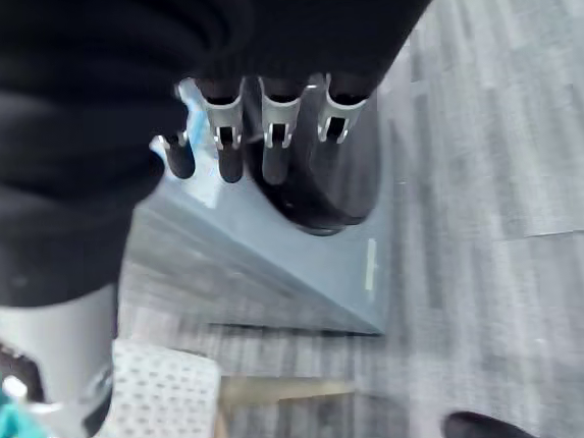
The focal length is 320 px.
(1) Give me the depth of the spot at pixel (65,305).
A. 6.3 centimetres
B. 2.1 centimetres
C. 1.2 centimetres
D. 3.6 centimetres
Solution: A
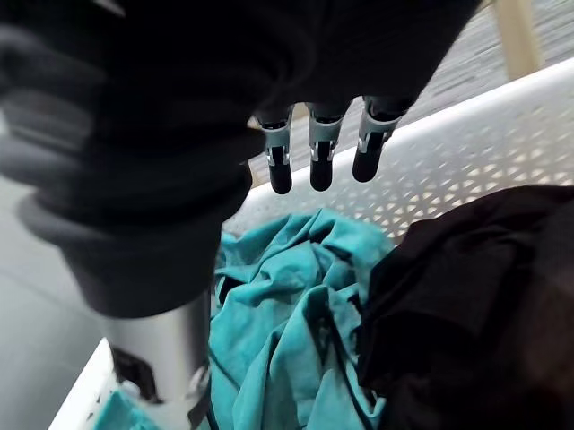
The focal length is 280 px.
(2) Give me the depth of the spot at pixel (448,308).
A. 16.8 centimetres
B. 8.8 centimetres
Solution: A
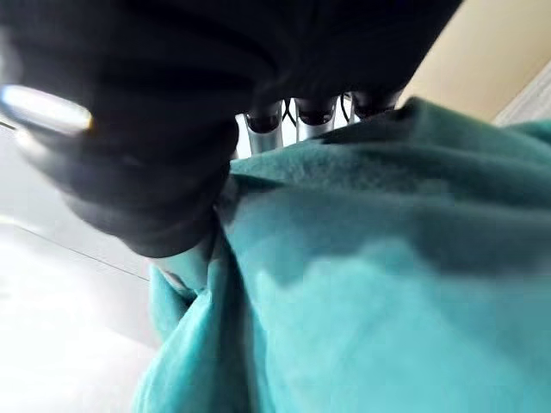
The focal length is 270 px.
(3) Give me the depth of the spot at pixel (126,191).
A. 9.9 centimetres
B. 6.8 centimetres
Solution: B
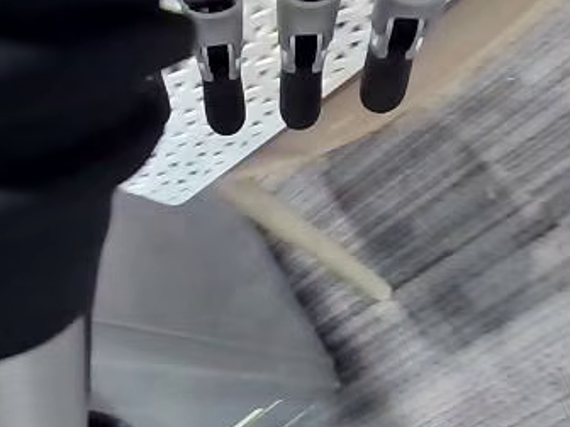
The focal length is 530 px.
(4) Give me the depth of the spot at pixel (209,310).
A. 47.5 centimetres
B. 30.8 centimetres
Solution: A
